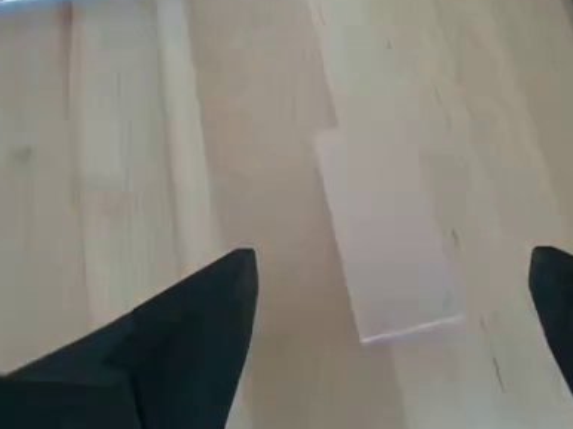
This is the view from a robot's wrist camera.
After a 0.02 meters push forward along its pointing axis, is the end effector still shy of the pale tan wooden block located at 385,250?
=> yes
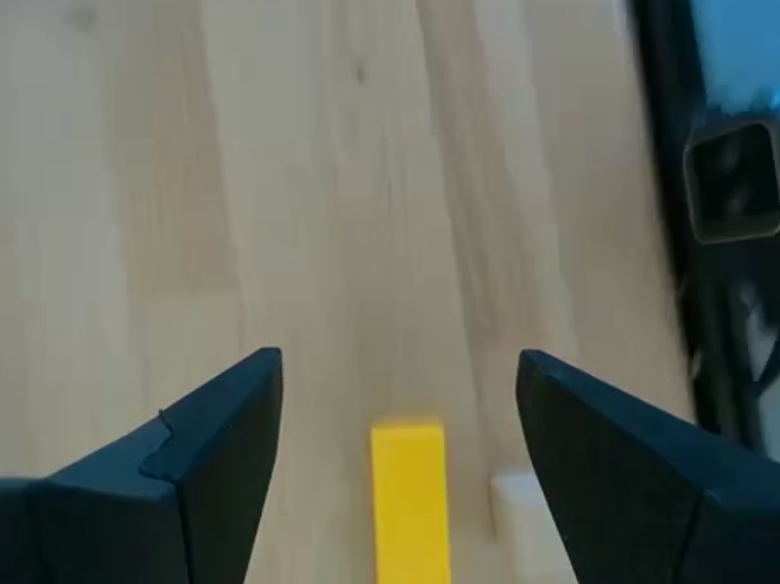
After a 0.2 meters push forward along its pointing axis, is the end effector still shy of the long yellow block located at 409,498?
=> no
